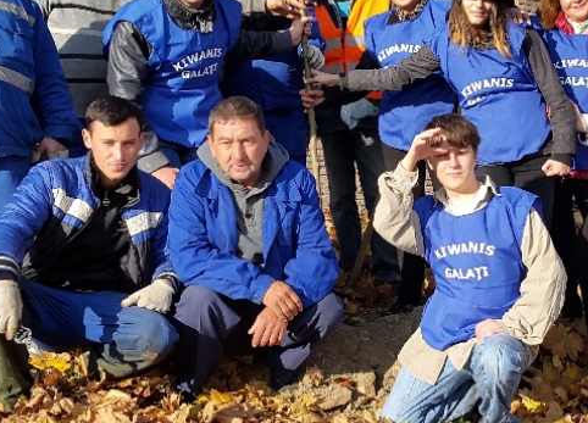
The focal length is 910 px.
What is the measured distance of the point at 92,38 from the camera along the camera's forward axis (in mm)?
5211

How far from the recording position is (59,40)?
5.21 metres

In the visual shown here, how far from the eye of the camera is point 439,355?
12.1 feet

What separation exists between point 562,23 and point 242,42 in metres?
1.72

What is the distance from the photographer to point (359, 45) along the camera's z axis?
18.1 ft

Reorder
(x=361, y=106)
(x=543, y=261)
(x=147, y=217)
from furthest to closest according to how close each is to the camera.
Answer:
(x=361, y=106) → (x=147, y=217) → (x=543, y=261)

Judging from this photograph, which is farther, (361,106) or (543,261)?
(361,106)

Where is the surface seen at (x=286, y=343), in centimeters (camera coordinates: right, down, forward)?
(-3, 60, 417)

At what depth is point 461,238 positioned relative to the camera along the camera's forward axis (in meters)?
3.70

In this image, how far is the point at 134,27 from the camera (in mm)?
4553

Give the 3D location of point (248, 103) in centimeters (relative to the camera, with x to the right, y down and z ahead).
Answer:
(-20, -48, 404)

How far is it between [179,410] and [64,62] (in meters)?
2.35

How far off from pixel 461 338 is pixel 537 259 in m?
0.45

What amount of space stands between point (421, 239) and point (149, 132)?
1.59 metres

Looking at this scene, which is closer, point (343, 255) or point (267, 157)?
point (267, 157)

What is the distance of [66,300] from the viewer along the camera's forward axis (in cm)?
396

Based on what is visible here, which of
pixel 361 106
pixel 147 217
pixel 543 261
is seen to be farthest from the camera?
pixel 361 106

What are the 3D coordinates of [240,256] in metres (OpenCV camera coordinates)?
(-0.24, 0.21, 4.19)

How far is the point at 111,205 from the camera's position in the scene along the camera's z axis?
4134 millimetres

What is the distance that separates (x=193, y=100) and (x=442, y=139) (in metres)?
1.60

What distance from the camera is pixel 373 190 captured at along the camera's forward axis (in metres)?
5.70

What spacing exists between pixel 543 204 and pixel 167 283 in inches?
73.5

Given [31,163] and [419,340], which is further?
[31,163]
